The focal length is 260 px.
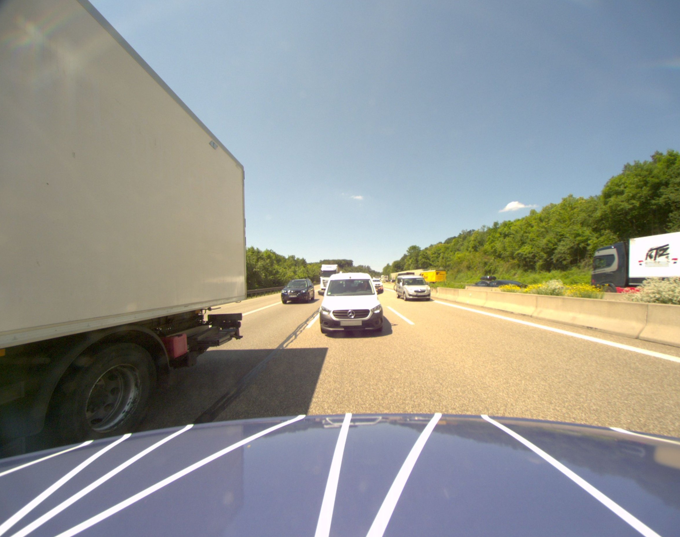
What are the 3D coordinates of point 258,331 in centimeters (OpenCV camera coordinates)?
(-273, 215, 893)

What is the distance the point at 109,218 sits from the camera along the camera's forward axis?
2.53 metres

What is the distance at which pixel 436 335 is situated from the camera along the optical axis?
295 inches

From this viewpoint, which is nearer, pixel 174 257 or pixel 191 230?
pixel 174 257

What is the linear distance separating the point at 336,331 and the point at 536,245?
5490 centimetres

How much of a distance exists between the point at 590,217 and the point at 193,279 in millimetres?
53451

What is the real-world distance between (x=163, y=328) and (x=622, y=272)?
24718 millimetres

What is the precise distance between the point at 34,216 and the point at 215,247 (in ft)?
8.07

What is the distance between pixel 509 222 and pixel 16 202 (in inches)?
3426

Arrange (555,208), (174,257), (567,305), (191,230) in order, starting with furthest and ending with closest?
(555,208) → (567,305) → (191,230) → (174,257)

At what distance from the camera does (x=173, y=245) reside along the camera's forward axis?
11.1ft

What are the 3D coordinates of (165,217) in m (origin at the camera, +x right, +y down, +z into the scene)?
(-2.07, -0.59, 3.26)

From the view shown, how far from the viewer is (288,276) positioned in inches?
2554

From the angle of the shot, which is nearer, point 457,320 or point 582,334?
point 582,334

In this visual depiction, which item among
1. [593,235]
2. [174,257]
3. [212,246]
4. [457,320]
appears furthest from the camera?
[593,235]

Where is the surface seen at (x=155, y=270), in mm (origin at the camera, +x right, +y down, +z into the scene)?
(-2069, 39, 3053)

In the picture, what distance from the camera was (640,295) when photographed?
624cm

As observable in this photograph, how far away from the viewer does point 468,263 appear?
78268 millimetres

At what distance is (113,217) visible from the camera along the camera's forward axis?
2.56 meters

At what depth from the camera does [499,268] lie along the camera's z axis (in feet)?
195

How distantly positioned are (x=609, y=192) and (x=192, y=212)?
169 ft

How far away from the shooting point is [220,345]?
15.5 ft

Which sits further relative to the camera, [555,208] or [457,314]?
[555,208]
